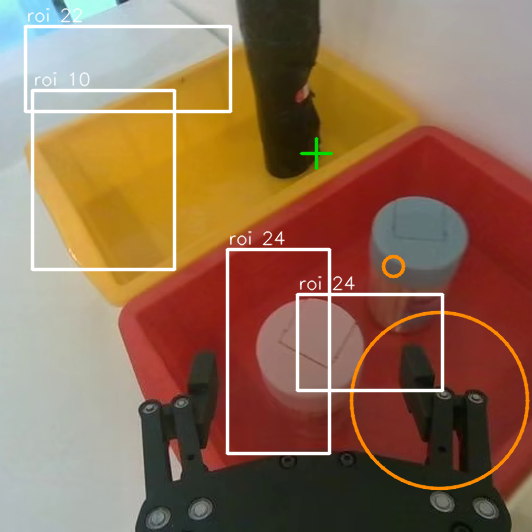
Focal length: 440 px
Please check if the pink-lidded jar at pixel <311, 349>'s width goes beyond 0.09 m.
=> No
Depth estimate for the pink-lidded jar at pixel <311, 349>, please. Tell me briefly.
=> 0.20 m, roughly.
